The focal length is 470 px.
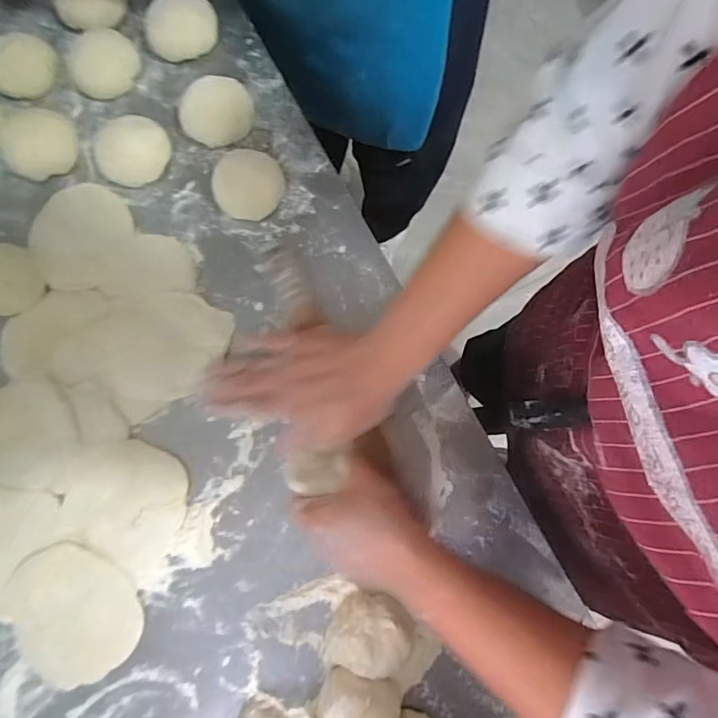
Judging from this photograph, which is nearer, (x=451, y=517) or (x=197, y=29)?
(x=451, y=517)

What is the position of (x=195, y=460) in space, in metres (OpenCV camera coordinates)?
(-0.144, 0.089, 0.417)

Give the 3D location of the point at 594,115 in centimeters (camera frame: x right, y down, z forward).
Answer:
(12.2, -12.6, 24.5)

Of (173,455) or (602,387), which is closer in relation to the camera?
(602,387)

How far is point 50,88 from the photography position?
1.608ft

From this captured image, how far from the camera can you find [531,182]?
0.281 m

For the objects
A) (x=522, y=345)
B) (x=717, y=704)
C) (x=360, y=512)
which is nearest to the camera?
(x=717, y=704)

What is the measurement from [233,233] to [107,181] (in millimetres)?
135

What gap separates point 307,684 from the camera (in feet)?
1.239

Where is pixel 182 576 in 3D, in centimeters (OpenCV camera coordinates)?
(-14.8, 18.3, 39.7)

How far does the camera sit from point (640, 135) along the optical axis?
243 mm

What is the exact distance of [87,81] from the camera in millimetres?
463

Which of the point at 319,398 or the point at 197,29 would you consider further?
the point at 197,29

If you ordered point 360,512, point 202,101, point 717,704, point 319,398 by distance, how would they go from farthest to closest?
1. point 202,101
2. point 319,398
3. point 360,512
4. point 717,704

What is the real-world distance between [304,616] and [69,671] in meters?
0.193

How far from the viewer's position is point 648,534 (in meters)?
0.218

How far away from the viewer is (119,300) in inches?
16.95

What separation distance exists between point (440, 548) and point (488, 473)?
145 mm

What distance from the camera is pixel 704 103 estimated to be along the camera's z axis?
17.7cm

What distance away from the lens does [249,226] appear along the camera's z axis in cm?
45.6

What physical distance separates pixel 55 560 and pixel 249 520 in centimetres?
16.2

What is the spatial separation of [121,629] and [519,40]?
1.747 metres

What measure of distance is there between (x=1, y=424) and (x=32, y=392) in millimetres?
35
